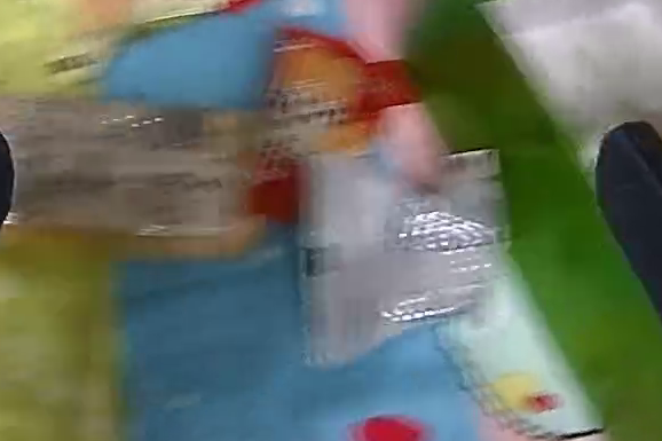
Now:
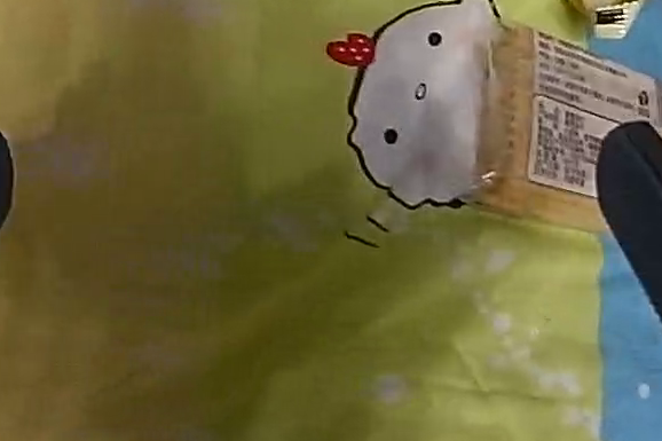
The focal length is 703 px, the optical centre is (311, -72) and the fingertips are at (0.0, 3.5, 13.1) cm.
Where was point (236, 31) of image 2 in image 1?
out of view
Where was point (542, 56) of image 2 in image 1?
[2, 114]
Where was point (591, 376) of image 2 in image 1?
[101, 389]
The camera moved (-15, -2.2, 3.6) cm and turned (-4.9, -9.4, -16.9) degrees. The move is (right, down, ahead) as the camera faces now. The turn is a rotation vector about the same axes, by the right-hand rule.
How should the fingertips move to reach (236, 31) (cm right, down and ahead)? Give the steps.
In image 1: out of view, so can't triangulate
Depth: about 18.6 cm
Right of the camera = (x - centre x) * depth / focal length = (236 - 311) * 18.6 / 703 = -2.0 cm
Down from the camera = (y - centre y) * depth / focal length = (31 - (-72)) * 18.6 / 703 = 2.7 cm
Offset = (right, down, depth) - fingertips = (-2.0, 2.7, 18.6) - (0.0, 3.5, 13.1) = (-2.0, -0.8, 5.5) cm
Would the fingertips close on that exact spot? no
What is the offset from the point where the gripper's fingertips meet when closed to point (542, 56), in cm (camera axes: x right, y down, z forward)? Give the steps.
In image 1: (2, 114)
Lens distortion: too large to triangulate
Depth: about 20.4 cm
Right of the camera: about 7.0 cm
Down from the camera: about 3.9 cm
Offset = (right, down, depth) - fingertips = (7.0, 3.9, 20.4) - (0.0, 3.5, 13.1) = (7.0, 0.4, 7.3) cm
Would the fingertips close on that exact spot? no
